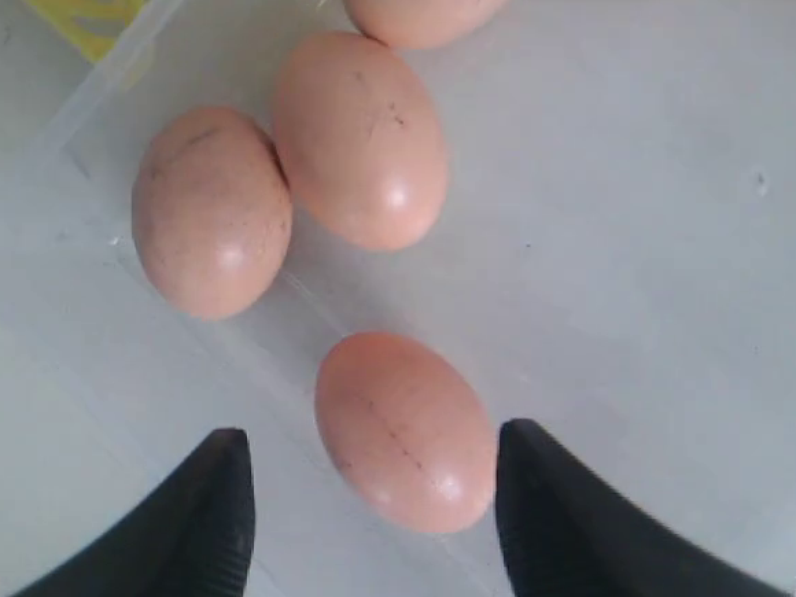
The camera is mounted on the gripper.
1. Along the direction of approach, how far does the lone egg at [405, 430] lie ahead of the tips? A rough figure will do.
Roughly 42mm.
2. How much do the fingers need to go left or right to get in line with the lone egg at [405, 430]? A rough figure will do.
9mm to the right.
